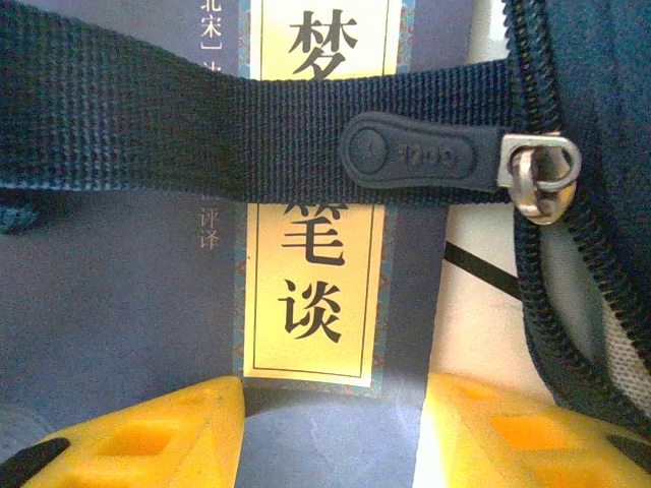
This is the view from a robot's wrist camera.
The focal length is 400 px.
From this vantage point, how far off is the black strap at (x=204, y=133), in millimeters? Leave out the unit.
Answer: 75
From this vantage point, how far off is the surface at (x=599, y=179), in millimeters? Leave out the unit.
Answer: 67
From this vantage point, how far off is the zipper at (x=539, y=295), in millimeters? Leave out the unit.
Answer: 74
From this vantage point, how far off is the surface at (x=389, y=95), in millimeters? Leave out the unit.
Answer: 77
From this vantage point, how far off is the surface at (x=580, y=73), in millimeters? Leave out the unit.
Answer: 66
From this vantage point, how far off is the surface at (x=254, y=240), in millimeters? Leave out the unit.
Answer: 89
